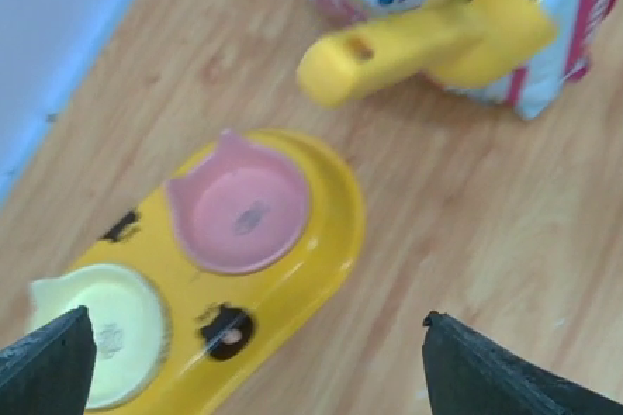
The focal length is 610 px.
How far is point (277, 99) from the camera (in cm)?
63.7
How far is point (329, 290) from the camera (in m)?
0.549
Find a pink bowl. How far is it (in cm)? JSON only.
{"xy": [242, 196], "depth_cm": 58.8}
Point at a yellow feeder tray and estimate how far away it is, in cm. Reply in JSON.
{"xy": [193, 322], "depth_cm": 53.0}
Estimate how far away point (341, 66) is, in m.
0.223
